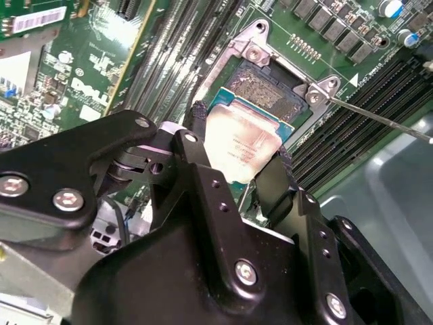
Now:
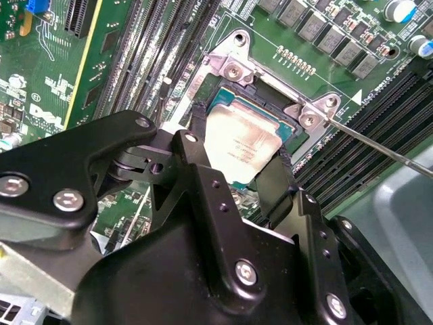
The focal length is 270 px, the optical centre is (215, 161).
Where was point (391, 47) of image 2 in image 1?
[383, 38]
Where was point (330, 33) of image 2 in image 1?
[334, 24]
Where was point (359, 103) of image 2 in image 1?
[356, 85]
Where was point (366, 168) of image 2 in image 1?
[359, 142]
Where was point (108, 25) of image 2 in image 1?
[158, 10]
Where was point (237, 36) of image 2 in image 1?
[257, 25]
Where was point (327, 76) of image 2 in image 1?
[330, 61]
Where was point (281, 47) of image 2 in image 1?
[293, 35]
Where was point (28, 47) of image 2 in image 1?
[79, 28]
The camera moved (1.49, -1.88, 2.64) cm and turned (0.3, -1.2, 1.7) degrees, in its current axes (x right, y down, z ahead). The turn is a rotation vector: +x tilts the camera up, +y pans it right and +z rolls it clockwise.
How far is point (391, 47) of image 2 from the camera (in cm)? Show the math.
In image 1: (383, 38)
Lens distortion: small
With the camera's turn undone = (383, 38) rotated by (-0.3, 1.2, -1.7) degrees = (387, 33)
Shift in y = 33 - 47 = -14 px
Pixels from centre = 33 - 161 = -128 px
Depth = (focal length × move down - pixels from centre × move ahead) / shift = (270 × (-1.88) - (-128) × 2.64) / (-14) = (-507.6 - (-337.92)) / (-14) = -169.68 / (-14) = 12.1 cm
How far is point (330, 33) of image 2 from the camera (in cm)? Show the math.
In image 1: (334, 24)
Lens distortion: small
With the camera's turn undone = (334, 24) rotated by (-0.3, 1.2, -1.7) degrees = (336, 21)
Shift in y = 21 - 33 = -12 px
Pixels from centre = 21 - 161 = -140 px
Depth = (focal length × move down - pixels from centre × move ahead) / shift = (270 × (-1.88) - (-140) × 2.64) / (-12) = (-507.6 - (-369.6)) / (-12) = -138 / (-12) = 11.5 cm
